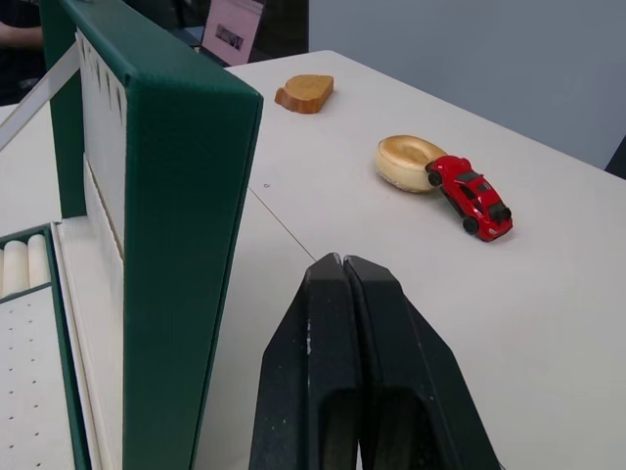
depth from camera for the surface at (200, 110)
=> It's about 0.07 meters away.
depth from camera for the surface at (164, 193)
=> It's about 0.07 meters away.
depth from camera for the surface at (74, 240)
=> It's about 0.25 meters away.
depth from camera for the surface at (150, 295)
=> It's about 0.08 meters away.
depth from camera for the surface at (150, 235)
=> It's about 0.08 meters away.
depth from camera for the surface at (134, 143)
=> It's about 0.07 meters away.
